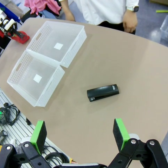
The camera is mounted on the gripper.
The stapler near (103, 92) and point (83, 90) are 10.2 centimeters apart.
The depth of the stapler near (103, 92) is 45.3 centimeters.
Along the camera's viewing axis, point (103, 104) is 47.9 centimeters out.
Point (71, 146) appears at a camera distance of 46.1 centimeters.
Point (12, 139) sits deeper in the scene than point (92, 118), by 23.2 centimeters.
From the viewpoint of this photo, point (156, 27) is 148.2 centimeters away.
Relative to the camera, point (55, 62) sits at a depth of 53.9 centimeters.
